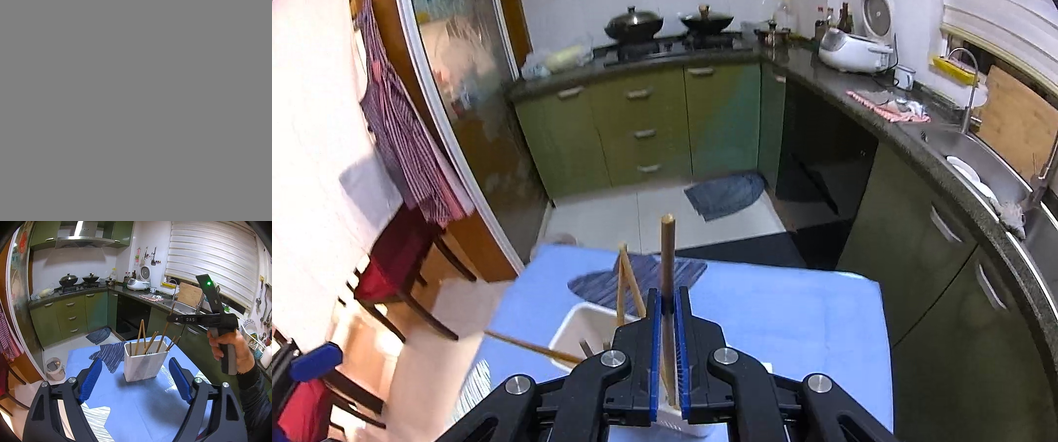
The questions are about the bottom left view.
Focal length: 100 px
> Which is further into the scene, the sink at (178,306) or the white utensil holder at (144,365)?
the sink
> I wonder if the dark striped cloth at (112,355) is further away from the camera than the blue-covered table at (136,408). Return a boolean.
true
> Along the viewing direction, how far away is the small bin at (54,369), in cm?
87.4 cm
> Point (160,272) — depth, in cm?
141.5 cm
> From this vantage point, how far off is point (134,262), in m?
1.671 m
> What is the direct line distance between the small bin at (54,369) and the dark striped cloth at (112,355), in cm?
94.1 cm
